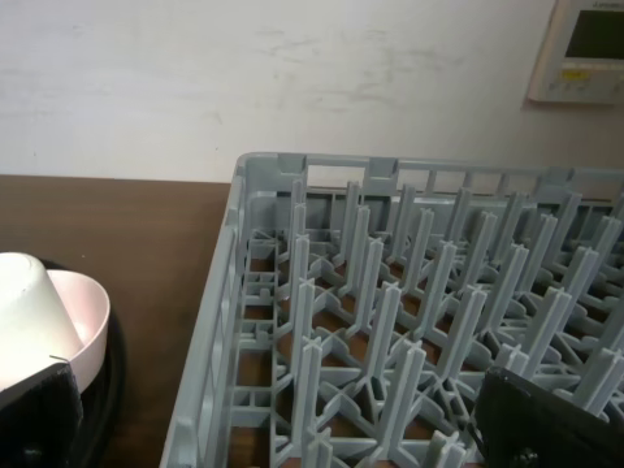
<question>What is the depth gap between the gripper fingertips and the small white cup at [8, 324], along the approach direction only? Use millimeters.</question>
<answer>143 millimeters.</answer>
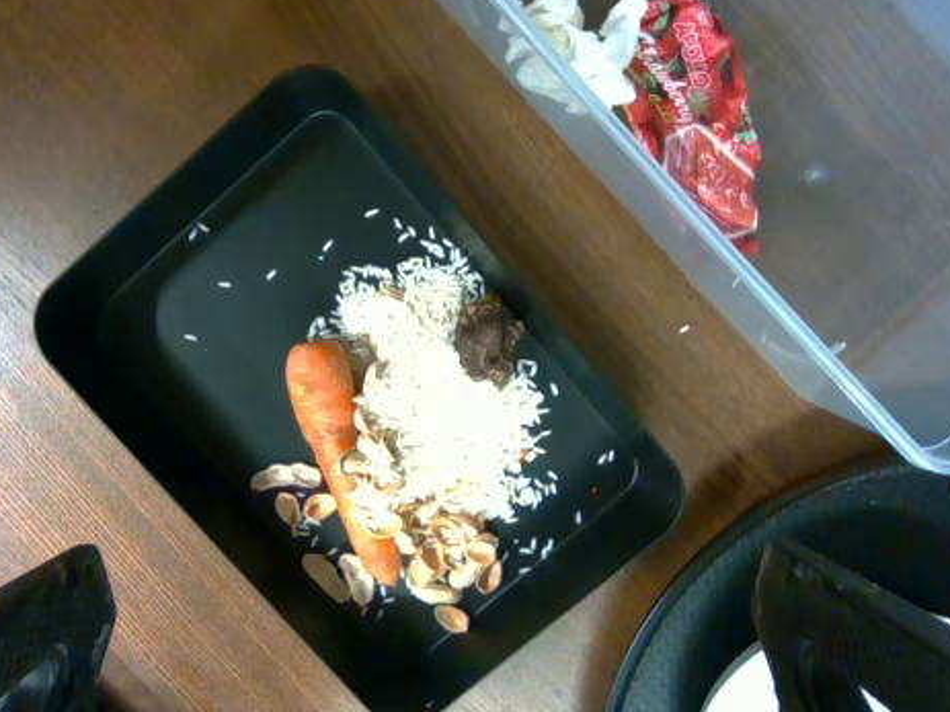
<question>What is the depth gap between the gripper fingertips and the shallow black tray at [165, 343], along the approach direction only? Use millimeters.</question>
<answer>232 millimeters.</answer>
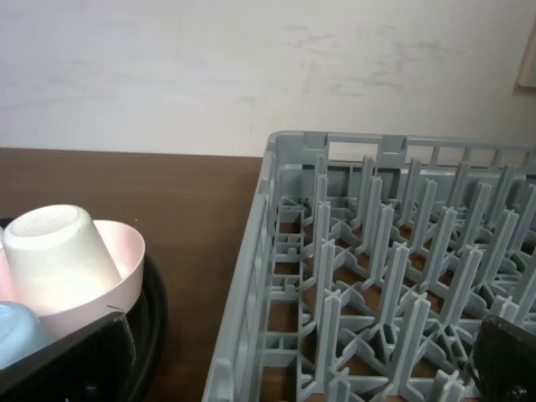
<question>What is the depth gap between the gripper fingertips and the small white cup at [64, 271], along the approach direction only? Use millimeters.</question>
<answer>144 millimeters.</answer>
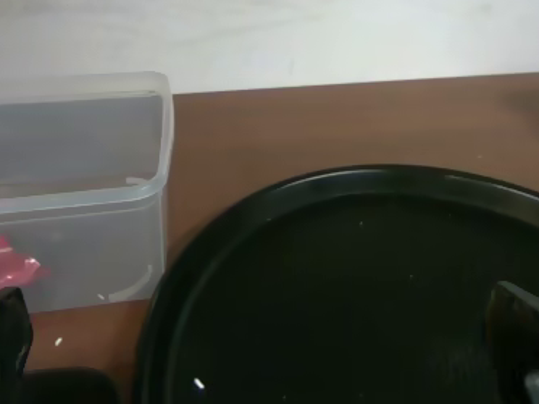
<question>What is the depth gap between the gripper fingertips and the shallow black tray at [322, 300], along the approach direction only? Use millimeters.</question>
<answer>166 millimeters.</answer>
